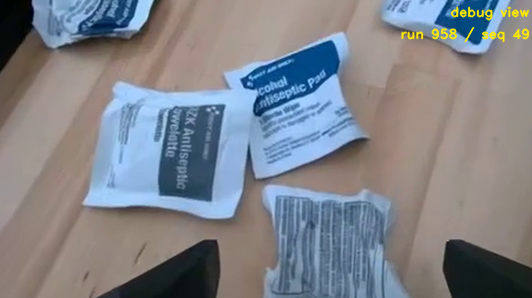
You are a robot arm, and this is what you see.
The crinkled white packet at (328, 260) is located 11 mm from the end effector's fingertips.
